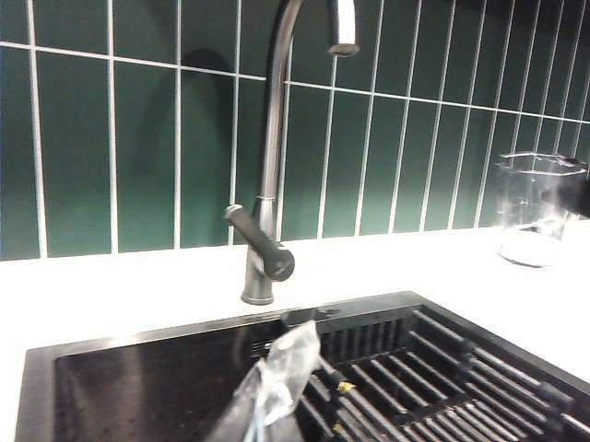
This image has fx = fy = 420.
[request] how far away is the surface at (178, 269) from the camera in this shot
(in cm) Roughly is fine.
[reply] About 58 centimeters.
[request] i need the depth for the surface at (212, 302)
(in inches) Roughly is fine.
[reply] About 22 inches.
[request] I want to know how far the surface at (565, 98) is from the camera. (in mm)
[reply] About 933 millimeters.
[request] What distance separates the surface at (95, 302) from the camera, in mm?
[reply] About 516 millimeters.
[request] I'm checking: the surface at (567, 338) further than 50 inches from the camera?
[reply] No.
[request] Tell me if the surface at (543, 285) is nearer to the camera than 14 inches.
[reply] No.
